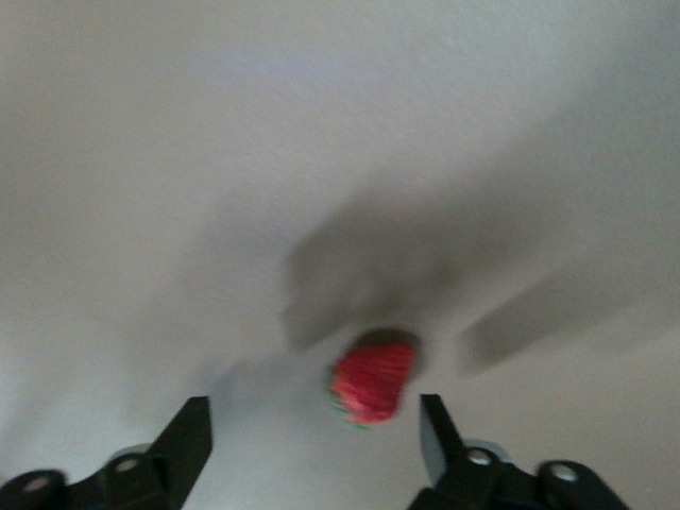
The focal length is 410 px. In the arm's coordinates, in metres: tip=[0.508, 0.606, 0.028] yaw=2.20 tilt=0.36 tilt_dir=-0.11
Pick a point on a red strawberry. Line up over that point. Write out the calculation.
Red strawberry: pixel (369, 376)
Spot straight below the gripper: (327, 377)
Gap right in the image ≈ 0.020 m
Gap up in the image ≈ 0.014 m
Image right, in the arm's axes = (cos(yaw), sin(yaw)) = (cos(2.20), sin(2.20)) = (-0.589, 0.808)
Image up, in the arm's axes = (-sin(yaw), cos(yaw)) = (-0.808, -0.589)
Move = gap right × image right + gap up × image up = 0.020 × (-0.589, 0.808) + 0.014 × (-0.808, -0.589) = (-0.023, 0.008) m
New position = tip + move = (0.508, 0.606) + (-0.023, 0.008) = (0.485, 0.614) m
Distance to move = √((-0.023)² + 0.008²) = 0.024 m
Lined up to begin with (within 0.02 m)? 0.024 ≥ 0.02, so no
